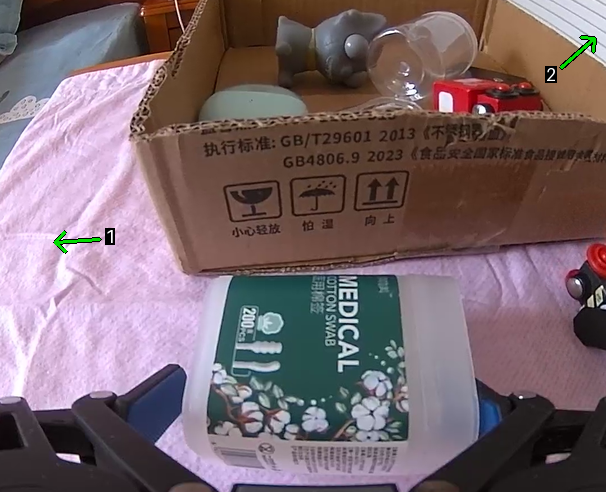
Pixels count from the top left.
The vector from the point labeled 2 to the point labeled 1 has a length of 81.8 centimeters.
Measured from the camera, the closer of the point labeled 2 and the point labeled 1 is the point labeled 1.
